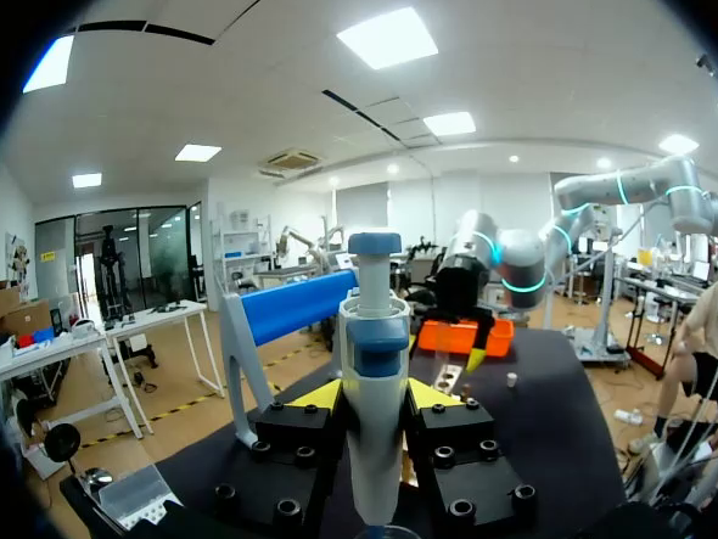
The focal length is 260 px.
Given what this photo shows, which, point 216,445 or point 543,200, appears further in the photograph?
point 543,200

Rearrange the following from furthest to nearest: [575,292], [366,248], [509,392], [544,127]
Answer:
[575,292] > [544,127] > [509,392] > [366,248]

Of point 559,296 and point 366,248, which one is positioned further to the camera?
point 559,296

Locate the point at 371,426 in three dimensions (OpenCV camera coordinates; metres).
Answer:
(0.005, 0.068, 0.097)

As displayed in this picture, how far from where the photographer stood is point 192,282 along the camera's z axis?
198.02 inches

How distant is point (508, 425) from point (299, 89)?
2.766 meters

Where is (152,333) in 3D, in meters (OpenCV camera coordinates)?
(-3.290, 0.945, 3.031)

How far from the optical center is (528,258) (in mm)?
413

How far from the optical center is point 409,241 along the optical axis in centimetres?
579.3

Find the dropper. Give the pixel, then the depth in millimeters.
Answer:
[372, 333], 91 millimeters

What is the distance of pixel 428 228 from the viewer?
18.108ft

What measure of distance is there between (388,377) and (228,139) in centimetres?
373.8

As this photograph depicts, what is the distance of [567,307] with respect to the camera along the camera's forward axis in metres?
3.155

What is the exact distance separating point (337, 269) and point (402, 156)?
2.583 metres

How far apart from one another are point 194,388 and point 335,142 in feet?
11.938

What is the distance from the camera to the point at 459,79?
1829 millimetres

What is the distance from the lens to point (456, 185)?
199.85 inches

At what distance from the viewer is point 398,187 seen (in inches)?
226.88
